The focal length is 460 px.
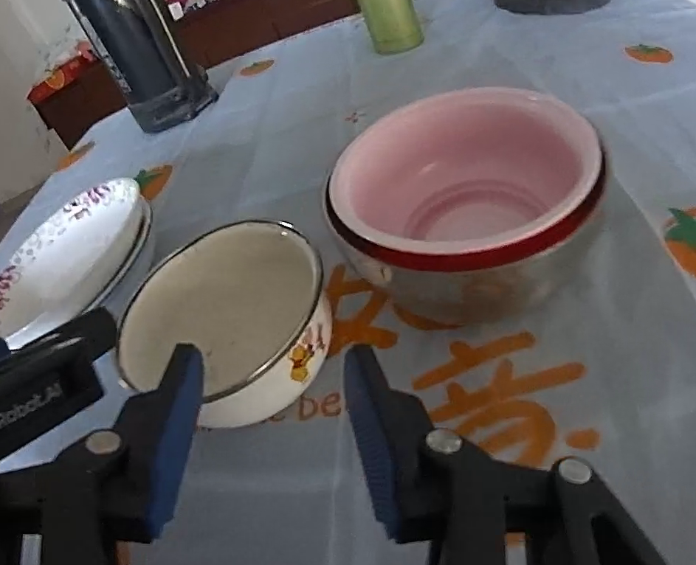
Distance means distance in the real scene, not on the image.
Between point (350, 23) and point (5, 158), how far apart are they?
145.02 inches

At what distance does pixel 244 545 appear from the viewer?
0.159 m

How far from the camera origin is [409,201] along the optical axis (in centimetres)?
21.6

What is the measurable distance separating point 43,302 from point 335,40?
48.4 centimetres

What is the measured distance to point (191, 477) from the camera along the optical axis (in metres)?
0.188

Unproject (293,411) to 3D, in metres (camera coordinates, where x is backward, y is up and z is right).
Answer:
(-0.199, -0.059, -0.023)

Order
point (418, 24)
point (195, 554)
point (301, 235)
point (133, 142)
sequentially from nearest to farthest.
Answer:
point (195, 554) < point (301, 235) < point (418, 24) < point (133, 142)

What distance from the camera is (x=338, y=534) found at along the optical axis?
0.154 meters

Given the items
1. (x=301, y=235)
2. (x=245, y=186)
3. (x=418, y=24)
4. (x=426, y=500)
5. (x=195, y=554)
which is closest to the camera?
(x=426, y=500)

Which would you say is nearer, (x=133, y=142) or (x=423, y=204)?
(x=423, y=204)

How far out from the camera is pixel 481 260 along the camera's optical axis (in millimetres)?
142

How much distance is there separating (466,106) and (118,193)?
27.5 cm

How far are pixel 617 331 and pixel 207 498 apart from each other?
0.192 metres

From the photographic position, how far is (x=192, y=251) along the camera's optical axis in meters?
0.228

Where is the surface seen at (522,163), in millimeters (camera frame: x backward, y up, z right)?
(-204, 55, 87)

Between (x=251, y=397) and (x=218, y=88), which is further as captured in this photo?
(x=218, y=88)

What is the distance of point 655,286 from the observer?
0.578 feet

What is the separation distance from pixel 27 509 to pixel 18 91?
361.8cm

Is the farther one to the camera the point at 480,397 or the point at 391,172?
the point at 391,172

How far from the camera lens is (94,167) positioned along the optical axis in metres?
0.541

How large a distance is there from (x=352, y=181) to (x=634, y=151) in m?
0.189

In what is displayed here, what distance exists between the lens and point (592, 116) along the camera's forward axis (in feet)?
0.888

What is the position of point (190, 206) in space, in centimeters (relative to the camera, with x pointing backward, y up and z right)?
(-36.1, 6.4, -13.2)
